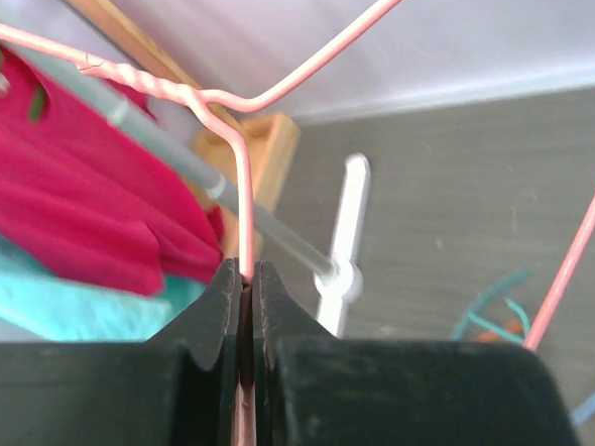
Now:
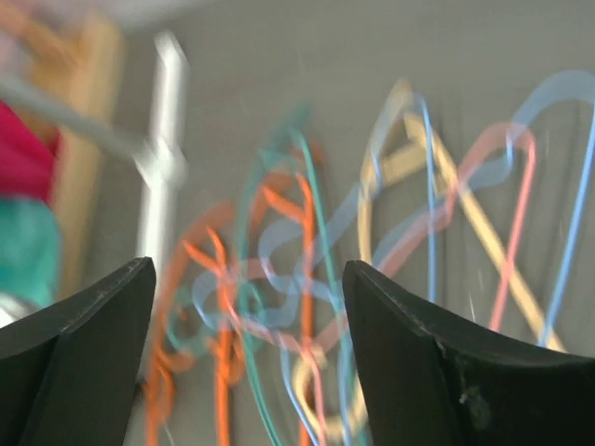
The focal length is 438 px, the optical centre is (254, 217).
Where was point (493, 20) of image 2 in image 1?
out of view
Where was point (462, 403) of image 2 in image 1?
on the gripper
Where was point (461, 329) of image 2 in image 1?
on the gripper
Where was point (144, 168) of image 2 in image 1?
[325, 282]
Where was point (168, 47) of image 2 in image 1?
[357, 161]
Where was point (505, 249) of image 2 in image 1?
out of view
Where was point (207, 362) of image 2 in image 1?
out of view
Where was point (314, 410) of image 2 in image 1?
out of view
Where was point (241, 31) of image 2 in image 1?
[442, 165]
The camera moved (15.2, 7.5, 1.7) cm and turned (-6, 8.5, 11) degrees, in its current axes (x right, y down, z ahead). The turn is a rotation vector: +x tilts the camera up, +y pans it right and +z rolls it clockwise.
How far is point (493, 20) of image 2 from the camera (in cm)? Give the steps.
In image 1: out of view, so can't triangulate
Depth by eye ≈ 36.7 cm
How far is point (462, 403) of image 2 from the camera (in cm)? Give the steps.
In image 1: it moves with the camera, so can't triangulate
Depth by eye ≈ 6.4 cm
